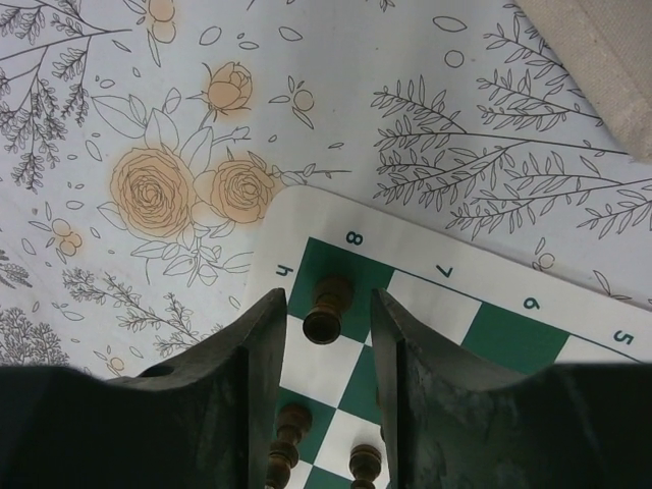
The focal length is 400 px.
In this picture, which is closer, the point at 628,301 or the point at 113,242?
the point at 628,301

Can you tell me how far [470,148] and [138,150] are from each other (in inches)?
5.24

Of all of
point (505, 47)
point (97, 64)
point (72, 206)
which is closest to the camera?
point (505, 47)

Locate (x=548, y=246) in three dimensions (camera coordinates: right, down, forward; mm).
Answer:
(83, -1, 150)

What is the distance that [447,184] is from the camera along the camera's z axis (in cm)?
15.0

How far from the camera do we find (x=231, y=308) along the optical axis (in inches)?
7.09

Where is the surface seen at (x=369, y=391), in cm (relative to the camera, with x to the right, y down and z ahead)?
(1.8, 6.5, 18.0)

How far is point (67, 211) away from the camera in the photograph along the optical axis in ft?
0.590

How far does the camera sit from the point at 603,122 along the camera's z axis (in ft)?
0.444

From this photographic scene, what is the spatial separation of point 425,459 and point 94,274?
0.178 metres

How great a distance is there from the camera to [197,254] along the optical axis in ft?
0.575

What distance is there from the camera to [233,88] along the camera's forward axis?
0.152 metres

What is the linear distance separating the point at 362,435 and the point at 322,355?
45 millimetres

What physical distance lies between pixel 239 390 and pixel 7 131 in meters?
0.175

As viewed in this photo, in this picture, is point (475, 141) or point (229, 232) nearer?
point (475, 141)

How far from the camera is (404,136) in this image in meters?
0.147

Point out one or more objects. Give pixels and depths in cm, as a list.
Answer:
- board [306,219]: 16.2 cm

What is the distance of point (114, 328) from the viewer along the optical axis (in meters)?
0.194
